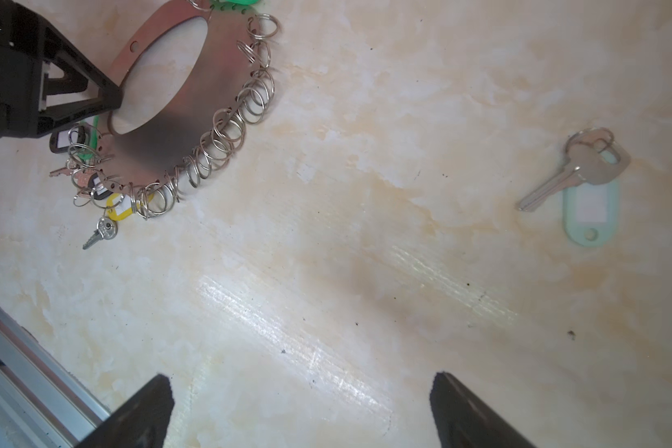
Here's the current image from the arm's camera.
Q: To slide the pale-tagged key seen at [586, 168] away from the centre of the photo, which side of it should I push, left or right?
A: left
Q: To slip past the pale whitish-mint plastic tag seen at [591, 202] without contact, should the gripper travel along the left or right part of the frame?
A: left
